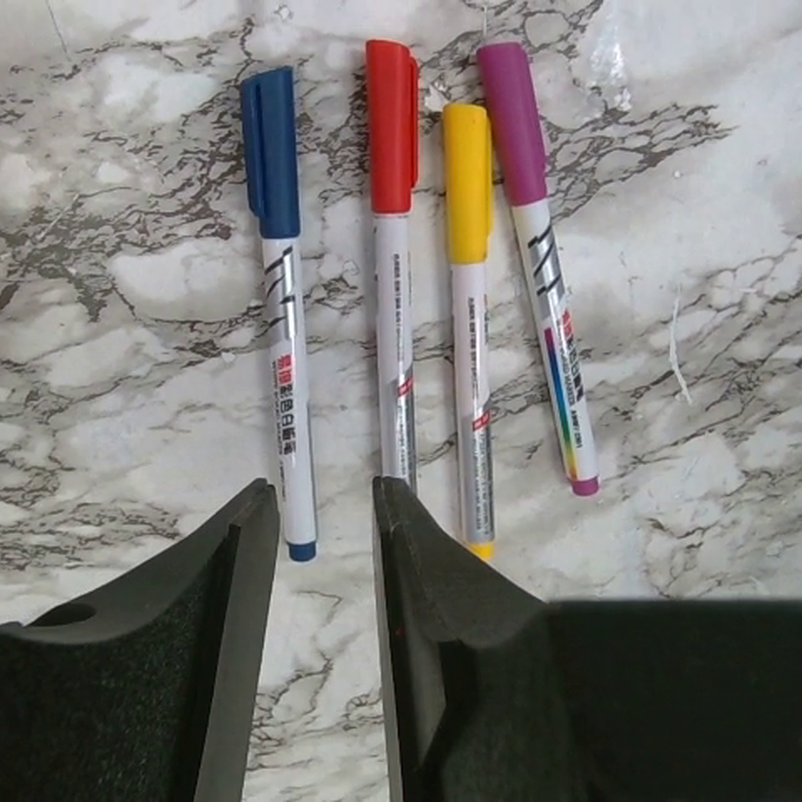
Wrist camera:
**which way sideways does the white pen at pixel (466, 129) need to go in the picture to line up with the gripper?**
left

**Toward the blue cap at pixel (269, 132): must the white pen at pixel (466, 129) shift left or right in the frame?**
left

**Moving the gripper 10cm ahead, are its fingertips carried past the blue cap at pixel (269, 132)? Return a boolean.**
True

